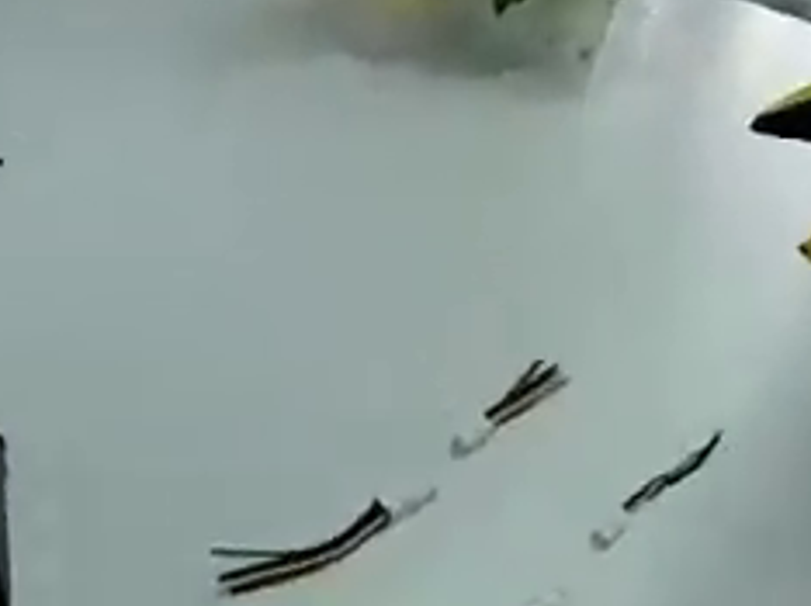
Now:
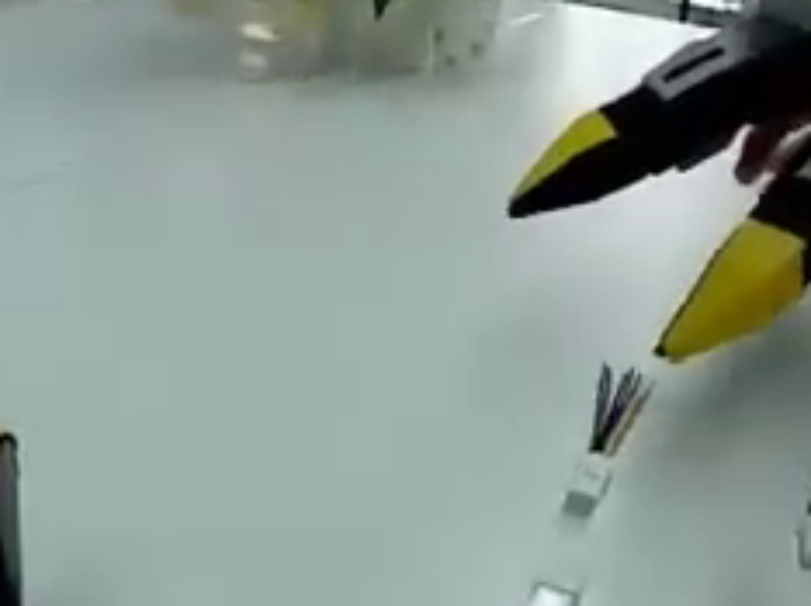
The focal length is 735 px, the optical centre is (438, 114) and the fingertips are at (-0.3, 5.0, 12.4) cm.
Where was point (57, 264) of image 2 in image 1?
[191, 215]
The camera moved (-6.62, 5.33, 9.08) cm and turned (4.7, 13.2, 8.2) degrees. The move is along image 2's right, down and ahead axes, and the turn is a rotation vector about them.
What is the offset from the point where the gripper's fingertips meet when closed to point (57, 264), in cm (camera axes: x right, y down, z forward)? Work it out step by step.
In image 1: (191, 215)
Lens distortion: too large to triangulate
Depth by eye ≈ 27.3 cm
Right of the camera ≈ -16.0 cm
Down from the camera ≈ 6.3 cm
From the fingertips = (right, down, depth) - fingertips = (-16.0, 6.3, 27.3) - (-0.3, 5.0, 12.4) = (-15.7, 1.3, 14.9) cm
Would closing now pinch that exact spot? no
